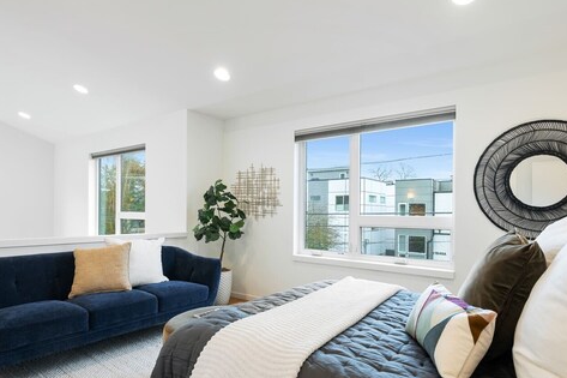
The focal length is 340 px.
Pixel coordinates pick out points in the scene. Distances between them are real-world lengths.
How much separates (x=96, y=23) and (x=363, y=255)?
3.20m

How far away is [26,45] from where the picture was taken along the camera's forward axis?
353 centimetres

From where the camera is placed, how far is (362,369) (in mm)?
1052

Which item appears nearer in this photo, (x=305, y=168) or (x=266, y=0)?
(x=266, y=0)

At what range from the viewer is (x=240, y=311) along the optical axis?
1.62 meters

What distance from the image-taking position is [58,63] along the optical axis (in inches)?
148

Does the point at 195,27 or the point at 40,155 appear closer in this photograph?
the point at 195,27

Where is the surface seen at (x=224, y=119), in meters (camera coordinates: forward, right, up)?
(4.69, -0.76, 0.91)

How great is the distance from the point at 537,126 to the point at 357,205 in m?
1.70

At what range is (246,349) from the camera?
1205mm

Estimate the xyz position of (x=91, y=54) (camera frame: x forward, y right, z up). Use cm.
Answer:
(351, -183, 127)

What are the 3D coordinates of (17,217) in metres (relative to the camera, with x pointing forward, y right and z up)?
(5.86, -4.33, -0.49)

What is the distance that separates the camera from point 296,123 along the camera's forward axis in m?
3.99

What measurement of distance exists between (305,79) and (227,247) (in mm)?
2378

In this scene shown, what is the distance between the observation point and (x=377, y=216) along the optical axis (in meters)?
3.49

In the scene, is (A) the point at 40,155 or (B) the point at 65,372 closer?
(B) the point at 65,372

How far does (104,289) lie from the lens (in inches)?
111

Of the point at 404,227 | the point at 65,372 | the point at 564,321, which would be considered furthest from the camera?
the point at 404,227

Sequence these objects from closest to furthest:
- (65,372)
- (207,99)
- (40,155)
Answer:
(65,372)
(207,99)
(40,155)

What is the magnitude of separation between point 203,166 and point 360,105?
209cm

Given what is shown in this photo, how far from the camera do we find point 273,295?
75.4 inches

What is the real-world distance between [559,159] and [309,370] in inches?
99.1

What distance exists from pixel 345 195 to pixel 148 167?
274 centimetres
